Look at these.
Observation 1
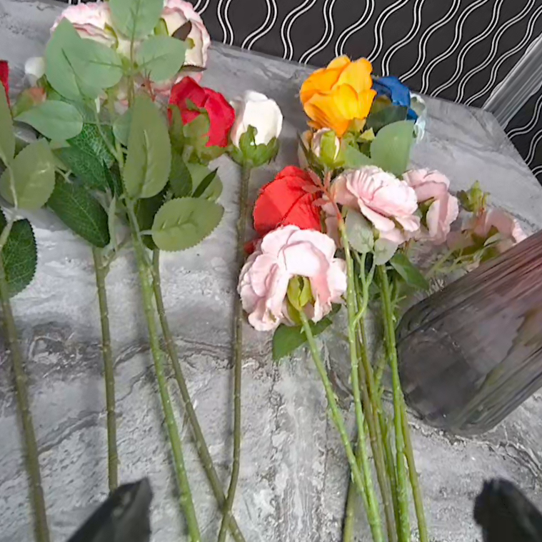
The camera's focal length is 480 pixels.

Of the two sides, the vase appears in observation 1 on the right.
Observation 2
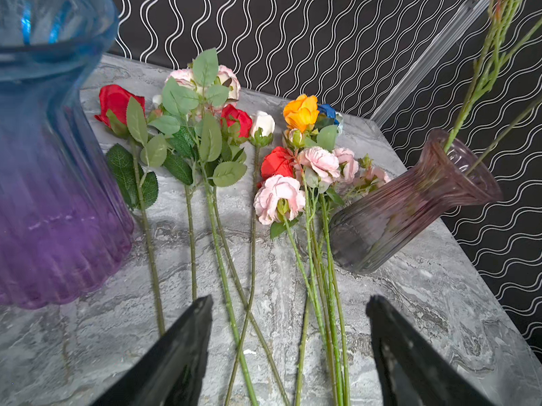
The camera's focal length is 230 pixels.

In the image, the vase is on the right.
